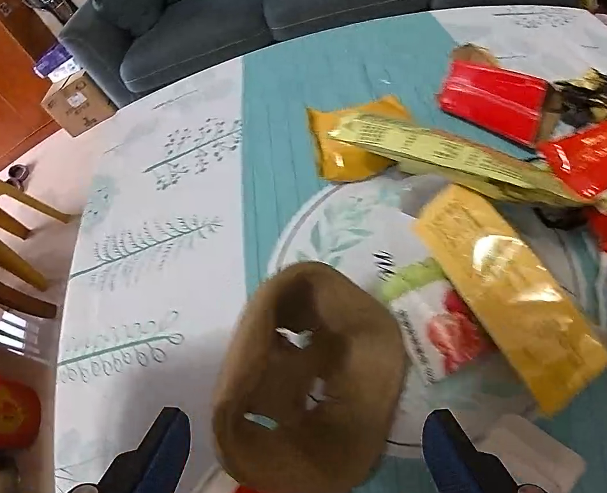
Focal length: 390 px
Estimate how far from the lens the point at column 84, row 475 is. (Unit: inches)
9.3
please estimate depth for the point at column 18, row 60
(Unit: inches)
73.0
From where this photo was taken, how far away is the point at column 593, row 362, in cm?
15.4
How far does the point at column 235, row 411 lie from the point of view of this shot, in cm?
15.4
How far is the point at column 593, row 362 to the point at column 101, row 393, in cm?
34.0
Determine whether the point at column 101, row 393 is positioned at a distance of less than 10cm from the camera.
no
